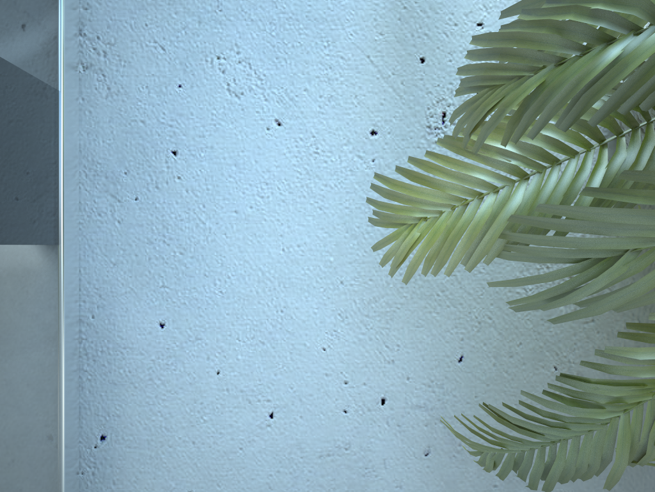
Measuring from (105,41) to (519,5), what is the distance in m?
0.71

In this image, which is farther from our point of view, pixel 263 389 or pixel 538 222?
pixel 263 389

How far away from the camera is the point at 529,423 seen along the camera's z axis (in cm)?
64

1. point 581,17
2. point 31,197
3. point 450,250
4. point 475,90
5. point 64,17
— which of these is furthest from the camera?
point 64,17

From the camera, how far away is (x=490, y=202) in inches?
22.8

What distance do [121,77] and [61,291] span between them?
1.24 ft

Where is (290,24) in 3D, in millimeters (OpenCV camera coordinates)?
(-65, -382, 979)

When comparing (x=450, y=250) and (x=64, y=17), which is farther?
(x=64, y=17)

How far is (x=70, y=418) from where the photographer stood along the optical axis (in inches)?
37.0

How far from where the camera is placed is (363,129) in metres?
0.98

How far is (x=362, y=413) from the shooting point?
38.5 inches

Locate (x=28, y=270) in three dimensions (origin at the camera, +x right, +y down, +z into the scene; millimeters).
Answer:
(-433, 36, 821)

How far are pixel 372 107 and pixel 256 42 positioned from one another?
23cm

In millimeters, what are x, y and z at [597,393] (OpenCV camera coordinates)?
(271, 147, 569)

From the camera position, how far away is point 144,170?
0.98 metres

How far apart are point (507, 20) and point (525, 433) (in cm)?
69

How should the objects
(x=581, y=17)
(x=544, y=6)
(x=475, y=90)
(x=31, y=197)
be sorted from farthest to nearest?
(x=31, y=197)
(x=475, y=90)
(x=544, y=6)
(x=581, y=17)

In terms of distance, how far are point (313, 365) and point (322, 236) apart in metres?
0.22

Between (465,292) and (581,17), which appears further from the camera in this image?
(465,292)

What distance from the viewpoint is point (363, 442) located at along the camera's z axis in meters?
0.98

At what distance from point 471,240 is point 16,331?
2.06 ft

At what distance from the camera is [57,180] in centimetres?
91

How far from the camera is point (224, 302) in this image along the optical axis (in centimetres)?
98
